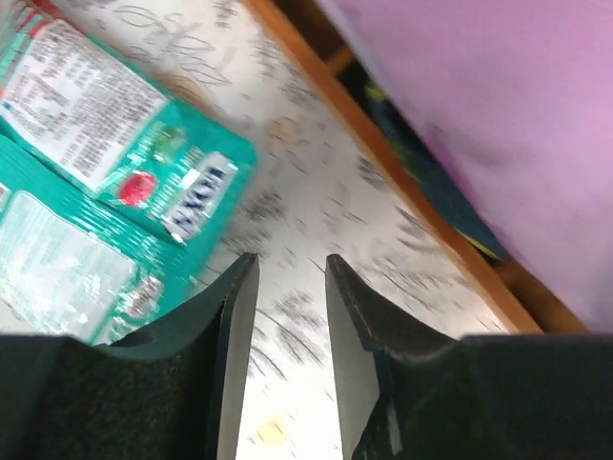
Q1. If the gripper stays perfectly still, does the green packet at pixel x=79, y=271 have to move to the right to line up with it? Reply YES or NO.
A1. YES

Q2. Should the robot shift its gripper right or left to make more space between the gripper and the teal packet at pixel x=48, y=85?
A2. right

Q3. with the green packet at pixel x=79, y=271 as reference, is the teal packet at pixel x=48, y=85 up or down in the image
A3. up

